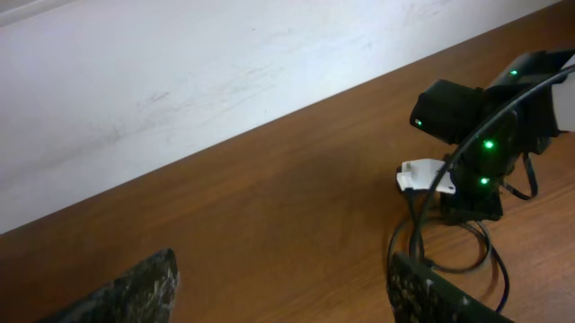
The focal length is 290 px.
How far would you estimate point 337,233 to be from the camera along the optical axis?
20.18 inches

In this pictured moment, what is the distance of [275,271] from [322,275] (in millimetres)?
80

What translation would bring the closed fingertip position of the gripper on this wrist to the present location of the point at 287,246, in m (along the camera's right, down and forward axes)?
(-0.002, 0.115, 0.421)

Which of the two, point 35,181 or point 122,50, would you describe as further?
point 35,181

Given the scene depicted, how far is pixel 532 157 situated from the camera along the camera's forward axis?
52.8 centimetres

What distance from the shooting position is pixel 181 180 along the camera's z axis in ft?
2.13

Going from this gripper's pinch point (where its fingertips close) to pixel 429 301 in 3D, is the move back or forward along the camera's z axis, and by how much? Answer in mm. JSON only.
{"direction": "back", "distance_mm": 23}

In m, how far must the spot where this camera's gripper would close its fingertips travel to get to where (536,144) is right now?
0.31

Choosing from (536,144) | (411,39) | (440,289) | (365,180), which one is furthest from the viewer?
(411,39)

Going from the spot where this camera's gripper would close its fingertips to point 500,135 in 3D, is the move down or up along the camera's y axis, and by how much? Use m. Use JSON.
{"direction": "up", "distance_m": 0.061}

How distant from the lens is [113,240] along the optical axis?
0.59 meters

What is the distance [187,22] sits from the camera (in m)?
0.48

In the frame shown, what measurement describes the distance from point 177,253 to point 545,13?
1.07 metres

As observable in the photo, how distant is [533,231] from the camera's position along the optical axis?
455 millimetres

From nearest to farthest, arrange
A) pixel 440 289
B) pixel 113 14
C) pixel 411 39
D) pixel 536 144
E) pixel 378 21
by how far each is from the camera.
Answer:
pixel 440 289
pixel 536 144
pixel 113 14
pixel 378 21
pixel 411 39

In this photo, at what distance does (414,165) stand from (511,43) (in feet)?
1.81

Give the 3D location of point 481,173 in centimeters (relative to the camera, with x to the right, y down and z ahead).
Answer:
(23.3, 1.4, 35.0)

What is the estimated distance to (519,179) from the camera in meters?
0.51

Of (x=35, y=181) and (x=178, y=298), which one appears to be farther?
(x=35, y=181)

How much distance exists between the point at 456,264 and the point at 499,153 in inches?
8.45

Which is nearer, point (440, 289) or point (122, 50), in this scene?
point (440, 289)

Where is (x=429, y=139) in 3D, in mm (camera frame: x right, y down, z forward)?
(289, -47, 594)

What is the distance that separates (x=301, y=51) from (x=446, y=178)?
372 mm

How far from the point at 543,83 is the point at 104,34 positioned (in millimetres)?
558

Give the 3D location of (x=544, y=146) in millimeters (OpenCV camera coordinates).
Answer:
(254, -15, 285)

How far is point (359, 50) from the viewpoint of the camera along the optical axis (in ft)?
2.14

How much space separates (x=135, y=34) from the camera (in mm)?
465
